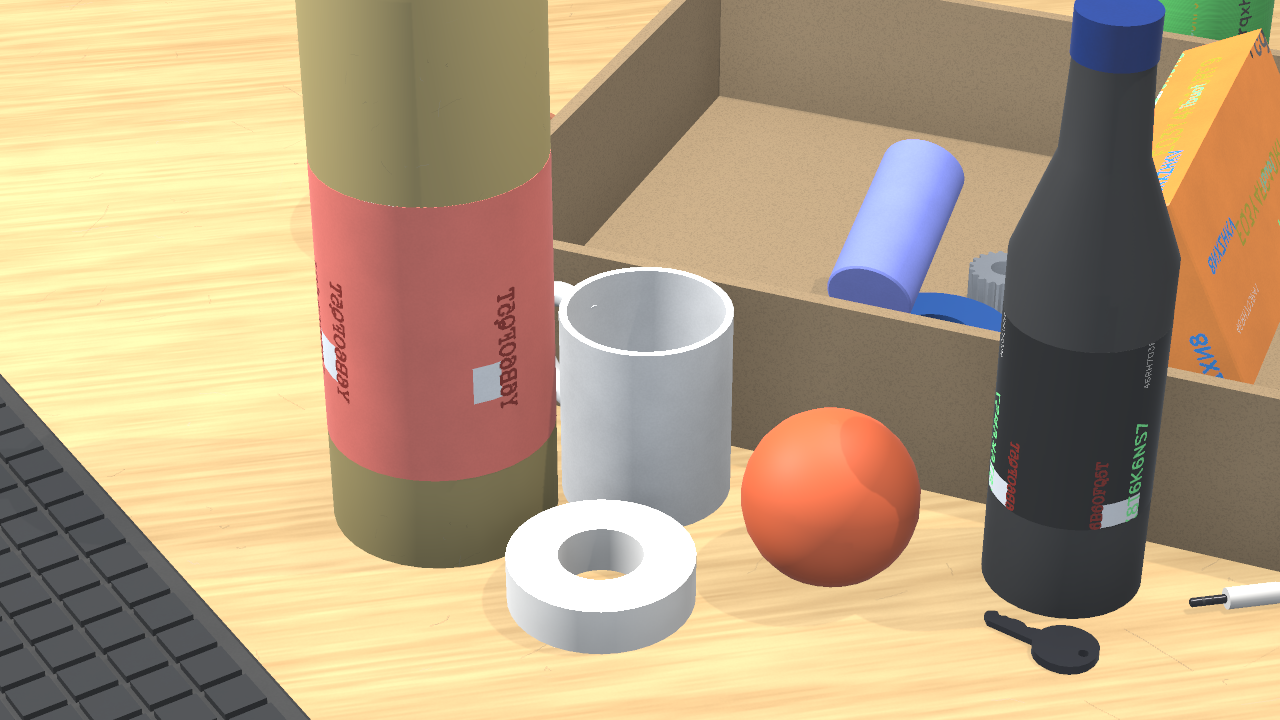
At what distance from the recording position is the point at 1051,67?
1245mm

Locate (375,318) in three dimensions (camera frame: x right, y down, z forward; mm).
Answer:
(-95, -15, 933)

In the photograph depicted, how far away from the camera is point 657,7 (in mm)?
1427

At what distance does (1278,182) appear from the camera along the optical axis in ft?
3.735

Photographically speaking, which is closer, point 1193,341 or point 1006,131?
point 1193,341

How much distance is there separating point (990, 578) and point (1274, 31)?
54.0 centimetres

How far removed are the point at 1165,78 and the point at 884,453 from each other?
362 mm

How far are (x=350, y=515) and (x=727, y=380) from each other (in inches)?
6.02

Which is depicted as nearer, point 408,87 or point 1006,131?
point 408,87

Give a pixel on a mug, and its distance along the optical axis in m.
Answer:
[646, 399], 0.975 m

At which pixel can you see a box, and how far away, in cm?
(1223, 203), 107.5 cm

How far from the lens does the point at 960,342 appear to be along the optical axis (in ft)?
3.248

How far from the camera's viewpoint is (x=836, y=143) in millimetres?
1281

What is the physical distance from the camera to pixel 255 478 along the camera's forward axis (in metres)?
1.038

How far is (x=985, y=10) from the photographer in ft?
4.082

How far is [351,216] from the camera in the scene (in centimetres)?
91.6

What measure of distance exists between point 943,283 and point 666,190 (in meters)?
0.152

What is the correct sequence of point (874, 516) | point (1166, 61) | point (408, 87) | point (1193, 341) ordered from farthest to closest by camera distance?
point (1166, 61) → point (1193, 341) → point (874, 516) → point (408, 87)

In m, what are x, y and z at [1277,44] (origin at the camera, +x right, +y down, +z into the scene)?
(0.339, -0.168, 1.385)
